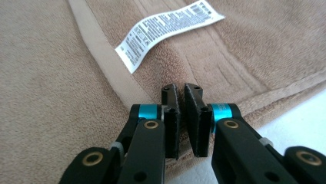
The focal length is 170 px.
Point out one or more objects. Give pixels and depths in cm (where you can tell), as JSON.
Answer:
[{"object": "white care label", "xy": [165, 29]}, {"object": "towel", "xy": [46, 77], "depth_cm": 16.6}, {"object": "white mat", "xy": [304, 115]}]

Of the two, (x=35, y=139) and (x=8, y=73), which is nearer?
(x=35, y=139)

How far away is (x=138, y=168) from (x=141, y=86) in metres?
0.106

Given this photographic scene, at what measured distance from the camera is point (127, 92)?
0.149 metres

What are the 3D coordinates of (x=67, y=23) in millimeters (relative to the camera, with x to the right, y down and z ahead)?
(-118, -85, 206)

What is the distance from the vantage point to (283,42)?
172 mm

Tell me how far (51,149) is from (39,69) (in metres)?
0.101

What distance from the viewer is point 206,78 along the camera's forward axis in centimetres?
14.9

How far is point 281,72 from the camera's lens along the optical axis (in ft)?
0.500

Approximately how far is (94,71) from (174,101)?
0.112 meters

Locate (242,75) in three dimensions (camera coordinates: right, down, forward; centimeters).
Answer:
(7.3, -1.5, 15.3)

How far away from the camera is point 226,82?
14.8cm

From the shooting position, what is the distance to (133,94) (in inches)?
5.78

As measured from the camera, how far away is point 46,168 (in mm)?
100

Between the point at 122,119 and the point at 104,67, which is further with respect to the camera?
the point at 104,67

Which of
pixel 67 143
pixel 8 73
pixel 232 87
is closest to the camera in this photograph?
pixel 67 143

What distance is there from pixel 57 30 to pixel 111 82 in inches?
4.31

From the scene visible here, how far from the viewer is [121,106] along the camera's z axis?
0.140 m
